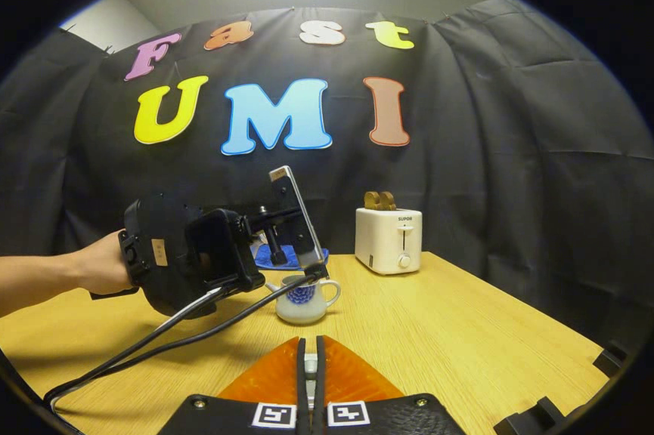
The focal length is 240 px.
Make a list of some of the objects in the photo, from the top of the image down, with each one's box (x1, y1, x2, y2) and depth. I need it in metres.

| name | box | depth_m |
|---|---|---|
| yellow letter U | [134, 76, 209, 144] | 0.649 |
| blue letter M | [221, 79, 333, 156] | 0.671 |
| white toaster | [355, 208, 423, 274] | 0.510 |

